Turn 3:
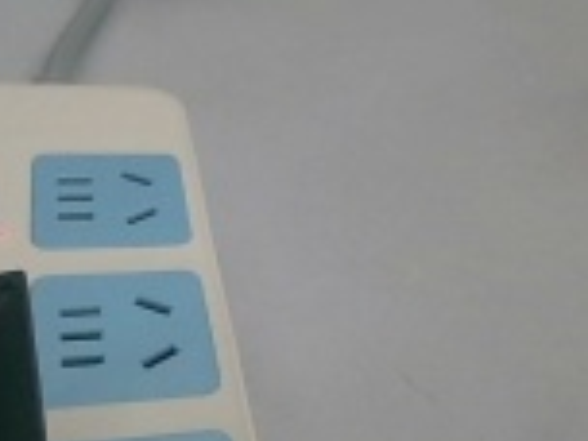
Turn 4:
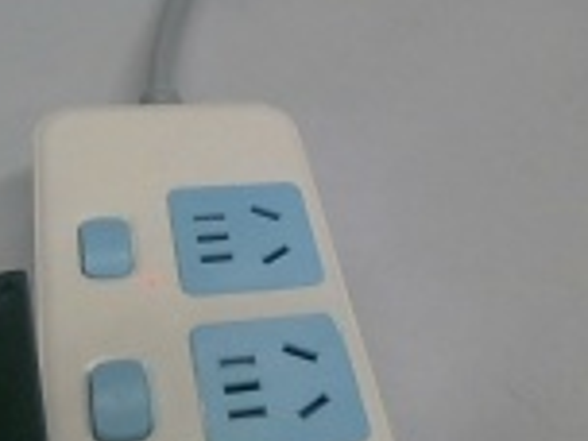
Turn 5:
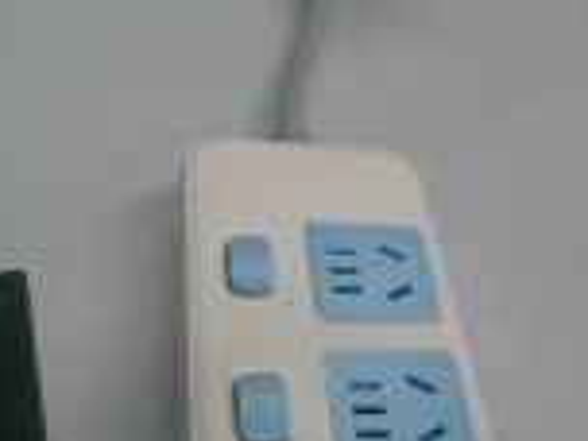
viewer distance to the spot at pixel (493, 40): 0.368 m.
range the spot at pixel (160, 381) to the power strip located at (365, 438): 0.062 m.
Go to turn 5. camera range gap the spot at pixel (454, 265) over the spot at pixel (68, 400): 0.056 m.
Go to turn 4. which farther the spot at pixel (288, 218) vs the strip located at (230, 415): The spot at pixel (288, 218).
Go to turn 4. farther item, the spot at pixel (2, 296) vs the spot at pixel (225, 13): The spot at pixel (225, 13).
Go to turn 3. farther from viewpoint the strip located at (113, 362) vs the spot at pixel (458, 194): The spot at pixel (458, 194).
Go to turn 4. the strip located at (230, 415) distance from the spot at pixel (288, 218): 0.058 m.
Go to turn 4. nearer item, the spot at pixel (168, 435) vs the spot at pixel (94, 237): The spot at pixel (168, 435).
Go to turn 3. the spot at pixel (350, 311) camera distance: 0.224 m.
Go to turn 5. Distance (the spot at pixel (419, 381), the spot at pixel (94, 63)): 0.172 m.
